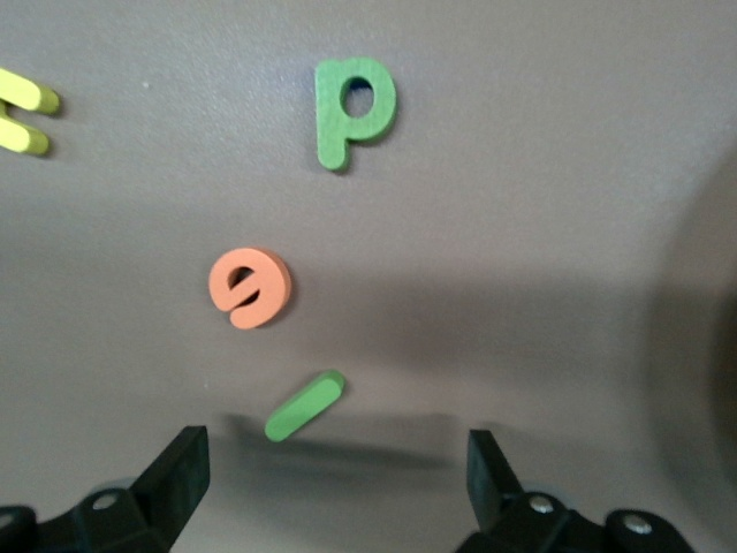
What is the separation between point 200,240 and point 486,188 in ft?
0.32

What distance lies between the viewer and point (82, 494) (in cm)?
17.1

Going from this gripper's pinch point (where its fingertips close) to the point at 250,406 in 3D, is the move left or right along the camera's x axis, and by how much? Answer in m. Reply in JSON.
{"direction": "left", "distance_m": 0.033}

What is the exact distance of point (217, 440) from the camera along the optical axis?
0.16 m

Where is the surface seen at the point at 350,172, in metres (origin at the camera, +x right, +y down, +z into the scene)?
(-0.007, -0.034, 0.145)

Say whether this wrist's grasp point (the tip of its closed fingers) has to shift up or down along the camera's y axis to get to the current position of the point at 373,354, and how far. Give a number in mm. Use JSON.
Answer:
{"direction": "up", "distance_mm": 34}

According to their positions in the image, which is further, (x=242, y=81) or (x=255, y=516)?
(x=255, y=516)

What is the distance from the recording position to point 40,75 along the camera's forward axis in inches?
5.79

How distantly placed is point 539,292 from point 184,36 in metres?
0.14

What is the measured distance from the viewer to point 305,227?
0.15 m

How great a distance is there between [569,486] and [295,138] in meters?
0.15

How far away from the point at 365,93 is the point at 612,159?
0.08m

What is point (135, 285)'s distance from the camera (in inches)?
6.15

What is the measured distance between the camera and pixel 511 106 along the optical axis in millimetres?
139

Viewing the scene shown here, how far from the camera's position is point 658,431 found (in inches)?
5.89

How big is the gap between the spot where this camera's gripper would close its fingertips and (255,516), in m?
0.04

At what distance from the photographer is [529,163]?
0.14 meters

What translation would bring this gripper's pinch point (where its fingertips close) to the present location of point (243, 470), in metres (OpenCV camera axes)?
(-0.037, 0.012, 0.001)

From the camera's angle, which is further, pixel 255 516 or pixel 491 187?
pixel 255 516

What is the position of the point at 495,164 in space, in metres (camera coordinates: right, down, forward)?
(0.040, -0.036, 0.142)

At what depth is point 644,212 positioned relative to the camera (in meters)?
0.14

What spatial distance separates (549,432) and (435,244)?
3.01 inches

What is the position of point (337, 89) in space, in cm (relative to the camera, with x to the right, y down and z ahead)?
(-1.0, -5.7, 13.4)

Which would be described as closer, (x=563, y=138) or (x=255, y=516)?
(x=563, y=138)

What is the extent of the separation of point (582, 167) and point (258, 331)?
12.0 centimetres
